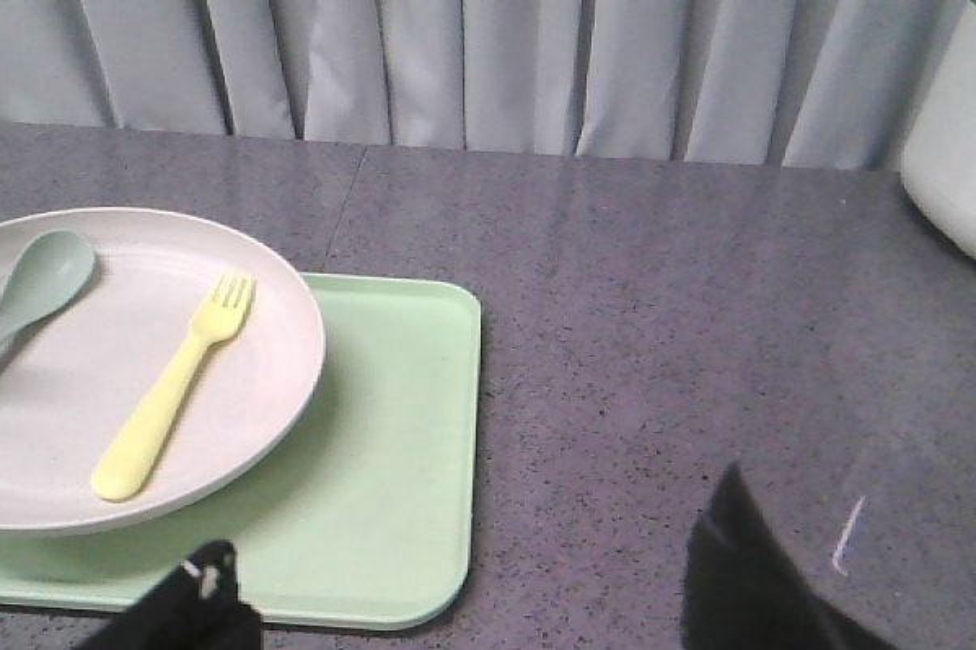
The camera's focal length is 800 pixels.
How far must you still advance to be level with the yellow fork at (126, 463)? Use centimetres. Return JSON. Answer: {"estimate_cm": 25.8}
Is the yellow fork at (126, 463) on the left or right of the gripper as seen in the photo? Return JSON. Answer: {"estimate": "left"}
